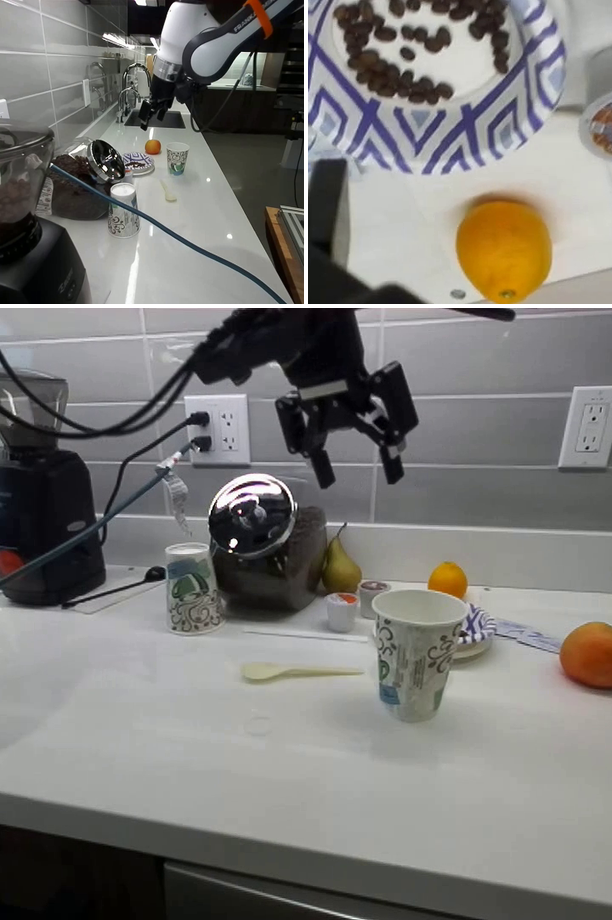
The picture puts the surface at (571, 138) at a depth of forty-three centimetres.
The round paper bowl located at (451, 140) lies at roughly forty-one centimetres from the camera.
From the surface at (511, 79) to the round paper bowl located at (451, 140) it is five centimetres.
Of the surface at (568, 90) and the surface at (365, 245), the shallower in depth is the surface at (568, 90).
A string stretched from the surface at (568, 90) to the surface at (365, 245) would measure twenty-one centimetres.
As far as I can tell, the surface at (353, 176) is forty-seven centimetres from the camera.
